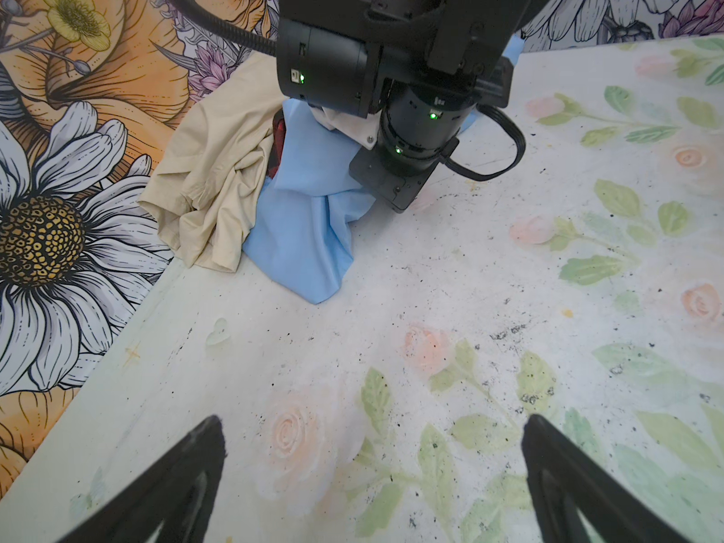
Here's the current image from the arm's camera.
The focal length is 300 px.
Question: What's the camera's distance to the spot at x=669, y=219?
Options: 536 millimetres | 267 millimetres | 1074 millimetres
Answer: 267 millimetres

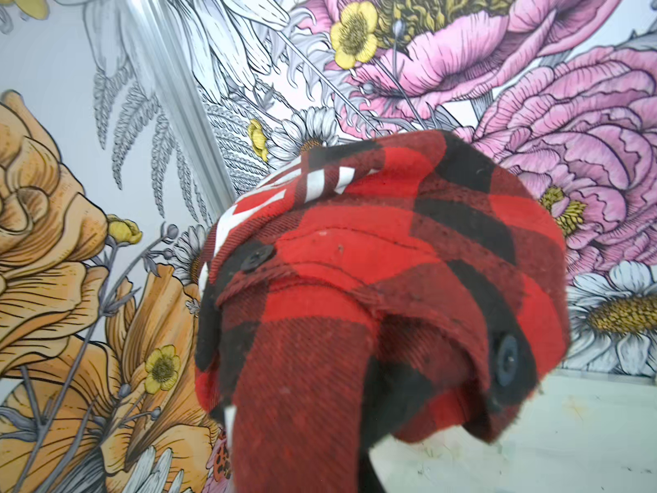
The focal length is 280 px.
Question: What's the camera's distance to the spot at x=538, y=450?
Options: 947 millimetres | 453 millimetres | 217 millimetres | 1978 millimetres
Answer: 453 millimetres

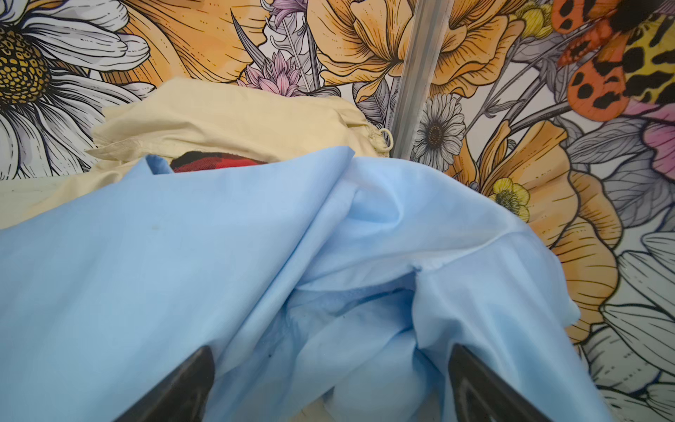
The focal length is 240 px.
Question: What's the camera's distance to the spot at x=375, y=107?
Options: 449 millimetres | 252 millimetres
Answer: 449 millimetres

